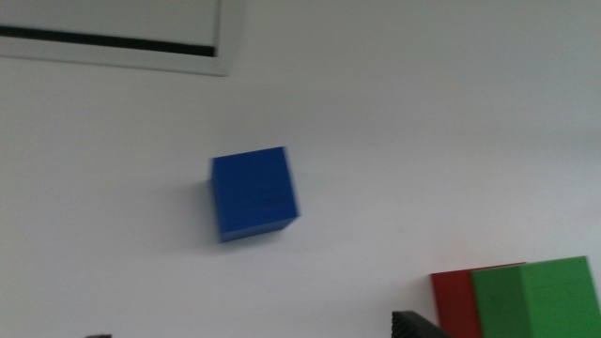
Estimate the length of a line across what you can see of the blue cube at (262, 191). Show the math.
Physical span ≈ 4.6 cm
Endpoints: (215, 200), (292, 187)
Apparent span = √((292 - 215)² + (200 - 187)²) = 78 px
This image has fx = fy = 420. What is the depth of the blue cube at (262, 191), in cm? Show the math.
Depth = focal length × physical span / apparent span = 420 × 4.6 / 78 = 24.8 cm
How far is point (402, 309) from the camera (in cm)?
29.9
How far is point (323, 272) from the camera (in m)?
0.297
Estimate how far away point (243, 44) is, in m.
0.332
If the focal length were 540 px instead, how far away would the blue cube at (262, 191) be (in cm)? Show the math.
Depth = focal length × physical span / apparent span = 540 × 4.6 / 78 = 31.8 cm
